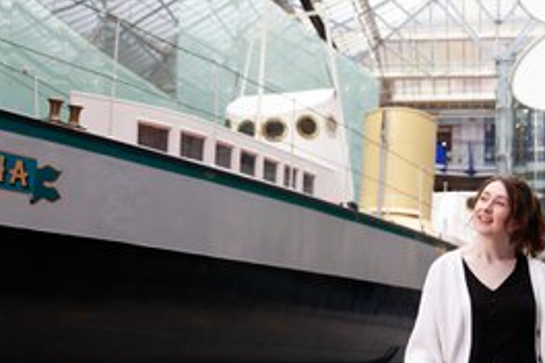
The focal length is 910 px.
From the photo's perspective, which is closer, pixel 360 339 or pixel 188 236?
pixel 188 236

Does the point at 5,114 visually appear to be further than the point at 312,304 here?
No

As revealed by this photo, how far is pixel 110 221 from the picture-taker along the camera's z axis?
5508mm

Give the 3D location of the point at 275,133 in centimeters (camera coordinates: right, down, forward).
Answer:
(4, -52, 998)

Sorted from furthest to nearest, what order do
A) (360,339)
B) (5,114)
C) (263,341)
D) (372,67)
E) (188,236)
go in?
(372,67) > (360,339) > (263,341) > (188,236) > (5,114)

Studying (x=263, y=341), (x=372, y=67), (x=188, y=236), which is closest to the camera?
(x=188, y=236)

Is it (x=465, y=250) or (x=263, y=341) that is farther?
(x=263, y=341)

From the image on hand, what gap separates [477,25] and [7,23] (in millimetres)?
27719

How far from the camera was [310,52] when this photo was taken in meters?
15.2

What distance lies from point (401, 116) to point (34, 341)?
6651mm

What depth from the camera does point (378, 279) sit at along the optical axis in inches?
332

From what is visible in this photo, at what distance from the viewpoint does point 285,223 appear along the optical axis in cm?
689

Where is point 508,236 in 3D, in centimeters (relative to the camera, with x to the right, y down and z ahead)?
(63, 15, 242)

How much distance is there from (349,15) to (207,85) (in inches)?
818

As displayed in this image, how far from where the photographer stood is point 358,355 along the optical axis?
349 inches

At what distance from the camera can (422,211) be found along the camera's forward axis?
11.3 meters

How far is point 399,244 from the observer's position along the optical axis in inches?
352

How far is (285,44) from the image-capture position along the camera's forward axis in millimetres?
14665

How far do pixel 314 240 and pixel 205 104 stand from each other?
4.98 meters

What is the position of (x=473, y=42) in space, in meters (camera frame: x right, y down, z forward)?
(7.82, -5.37, 35.80)

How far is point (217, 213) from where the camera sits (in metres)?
6.23

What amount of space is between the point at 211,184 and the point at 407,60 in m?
32.0

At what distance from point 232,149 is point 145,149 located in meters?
1.57
